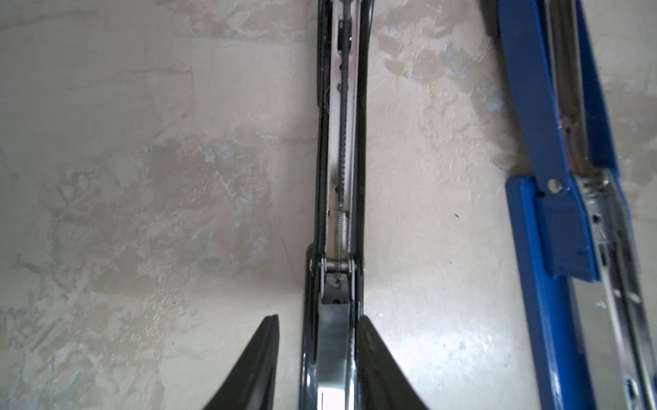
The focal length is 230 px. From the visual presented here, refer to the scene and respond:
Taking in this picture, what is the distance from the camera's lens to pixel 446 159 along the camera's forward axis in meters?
0.131

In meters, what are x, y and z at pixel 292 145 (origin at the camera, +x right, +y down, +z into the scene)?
(-0.013, -0.029, 0.136)

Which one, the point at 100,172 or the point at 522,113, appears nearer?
the point at 522,113

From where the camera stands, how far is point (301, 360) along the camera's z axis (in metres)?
0.134

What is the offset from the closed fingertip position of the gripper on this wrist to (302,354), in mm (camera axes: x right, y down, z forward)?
(-6, 34, 39)

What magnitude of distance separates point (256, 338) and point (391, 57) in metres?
0.149

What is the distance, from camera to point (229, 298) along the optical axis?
13.6cm

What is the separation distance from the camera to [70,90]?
0.475 feet

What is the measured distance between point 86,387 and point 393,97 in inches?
9.72

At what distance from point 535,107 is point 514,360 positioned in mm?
127

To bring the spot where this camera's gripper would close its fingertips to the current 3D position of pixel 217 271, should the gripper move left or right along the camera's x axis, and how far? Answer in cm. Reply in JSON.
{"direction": "left", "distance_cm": 5.8}

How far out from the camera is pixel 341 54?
0.119 metres

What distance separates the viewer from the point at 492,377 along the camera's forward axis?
0.128 m

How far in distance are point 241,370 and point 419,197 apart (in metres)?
0.114

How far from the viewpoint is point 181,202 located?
0.139m

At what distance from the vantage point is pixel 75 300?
14.2 centimetres

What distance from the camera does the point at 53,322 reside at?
142 millimetres

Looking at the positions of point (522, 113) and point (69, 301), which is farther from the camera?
point (69, 301)

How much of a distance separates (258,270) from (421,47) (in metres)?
0.154

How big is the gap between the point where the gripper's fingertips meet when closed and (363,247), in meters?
0.053

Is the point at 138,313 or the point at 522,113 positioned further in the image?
the point at 138,313

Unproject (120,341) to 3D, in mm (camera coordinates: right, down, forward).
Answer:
(-118, 82, 140)

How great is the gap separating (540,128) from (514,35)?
0.152 ft

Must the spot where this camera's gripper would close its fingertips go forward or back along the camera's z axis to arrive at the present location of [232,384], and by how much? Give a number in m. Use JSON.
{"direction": "back", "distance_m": 0.032}

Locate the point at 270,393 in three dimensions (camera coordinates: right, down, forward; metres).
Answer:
(-0.016, 0.066, 0.083)
